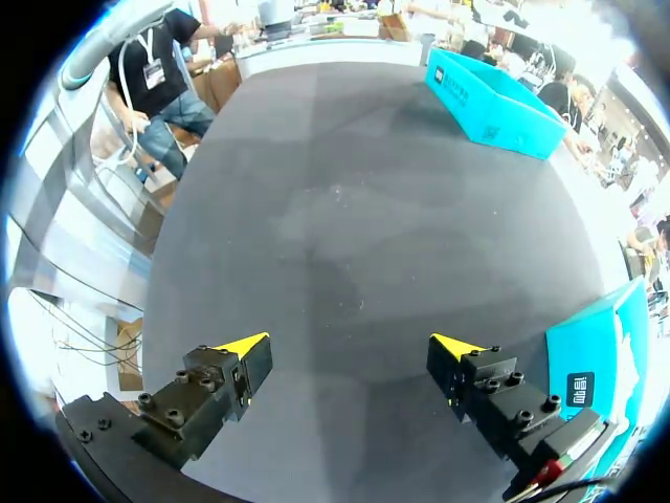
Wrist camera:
Q: What's the camera's distance to pixel (x=512, y=129)?
A. 333 mm
B. 720 mm
A: A.
Q: Tell me: pixel (x=380, y=384) or pixel (x=235, y=258), which is nearer the camera?
A. pixel (x=380, y=384)
B. pixel (x=235, y=258)
A: A.
Q: Find out if pixel (x=345, y=372) is farther than 280 mm from the camera
A. No
B. Yes
A: A.
Q: how far away is pixel (x=380, y=289) from the camera in this shot
A. 76 mm
B. 262 mm
C. 141 mm
D. 488 mm
A: B.
Q: Find out if pixel (x=342, y=434) is farther than 400 mm from the camera
A. Yes
B. No
A: B.
Q: how far away is pixel (x=357, y=168) from the camera in this shot
A. 200 mm
B. 343 mm
A: B.
